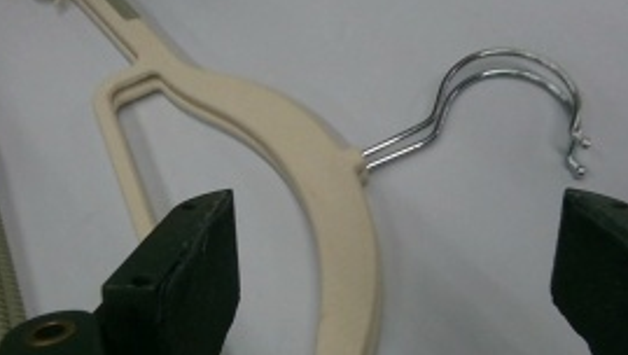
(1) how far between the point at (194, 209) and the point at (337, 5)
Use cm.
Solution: 14.4 cm
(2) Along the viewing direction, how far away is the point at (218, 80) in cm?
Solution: 19.3 cm
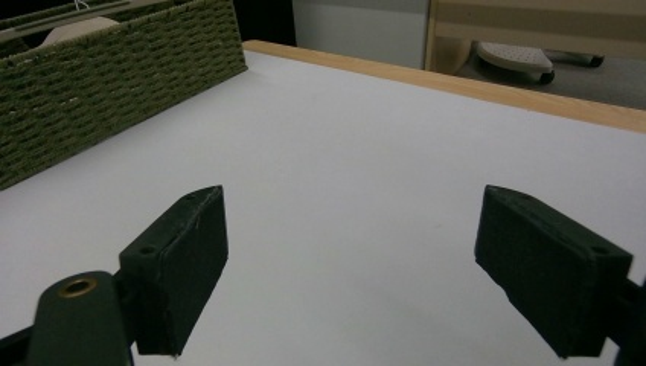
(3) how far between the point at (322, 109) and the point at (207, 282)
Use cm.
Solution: 37.0 cm
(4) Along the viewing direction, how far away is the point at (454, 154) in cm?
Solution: 33.3 cm
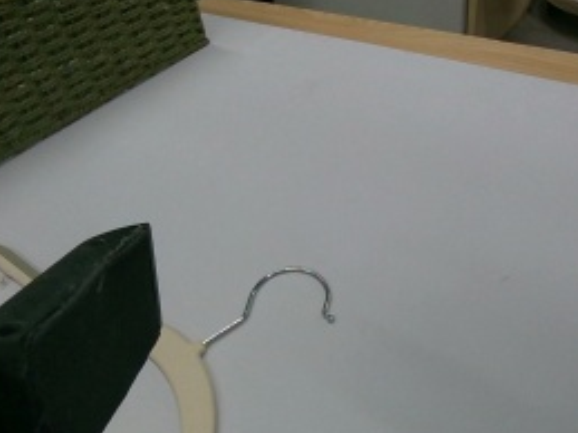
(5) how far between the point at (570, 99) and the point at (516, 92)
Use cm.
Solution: 4.1 cm
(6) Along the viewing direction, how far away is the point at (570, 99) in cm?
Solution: 36.6 cm
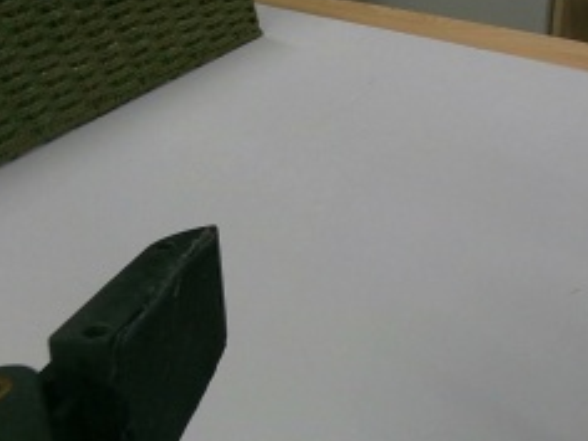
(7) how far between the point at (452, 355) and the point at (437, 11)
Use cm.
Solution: 159.9 cm
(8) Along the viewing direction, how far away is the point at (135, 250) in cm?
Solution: 34.5 cm
